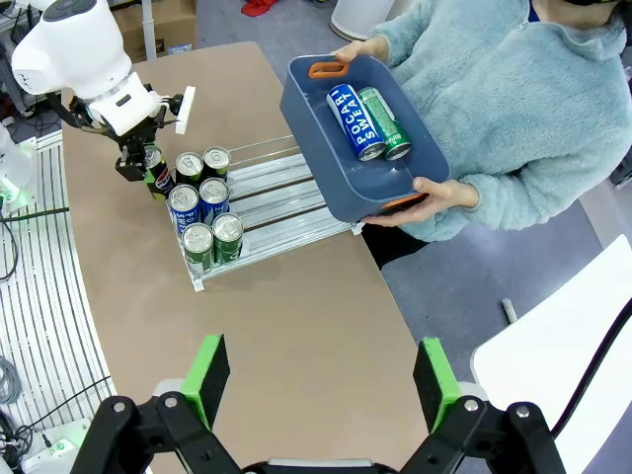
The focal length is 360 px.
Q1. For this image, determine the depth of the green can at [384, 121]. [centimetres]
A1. 56.9

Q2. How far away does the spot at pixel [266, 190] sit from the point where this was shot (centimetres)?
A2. 77.0

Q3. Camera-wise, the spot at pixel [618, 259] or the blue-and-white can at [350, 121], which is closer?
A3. blue-and-white can at [350, 121]

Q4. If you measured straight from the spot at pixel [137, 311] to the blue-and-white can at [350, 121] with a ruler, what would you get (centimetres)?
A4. 51.8

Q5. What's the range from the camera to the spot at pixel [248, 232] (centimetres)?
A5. 72.2

